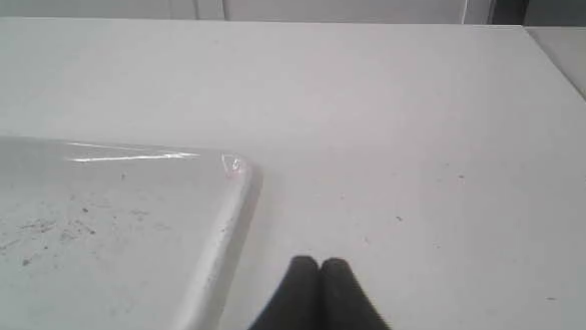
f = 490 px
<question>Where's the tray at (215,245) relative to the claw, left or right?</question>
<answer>Left</answer>
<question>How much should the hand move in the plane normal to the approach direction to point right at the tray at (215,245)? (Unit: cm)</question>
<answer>Left by 7.0cm, down by 10.3cm</answer>
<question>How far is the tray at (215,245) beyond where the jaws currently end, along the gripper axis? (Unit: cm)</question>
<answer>20.4cm</answer>
